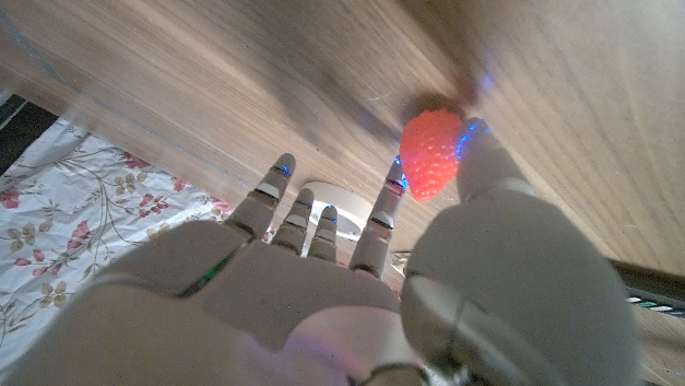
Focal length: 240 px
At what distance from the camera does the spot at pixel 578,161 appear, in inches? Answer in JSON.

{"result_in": 5.3}

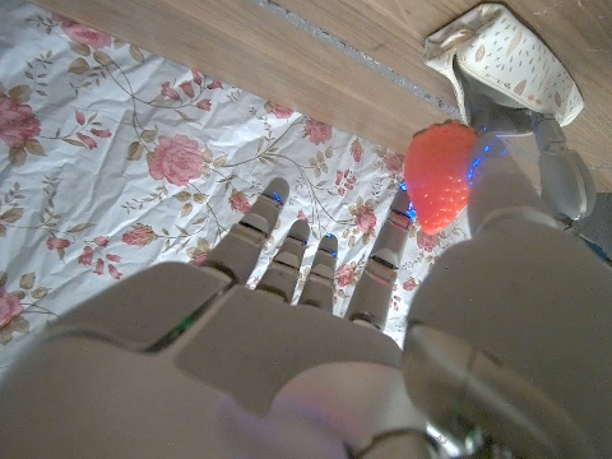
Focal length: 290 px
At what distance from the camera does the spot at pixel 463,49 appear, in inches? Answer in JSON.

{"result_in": 8.9}

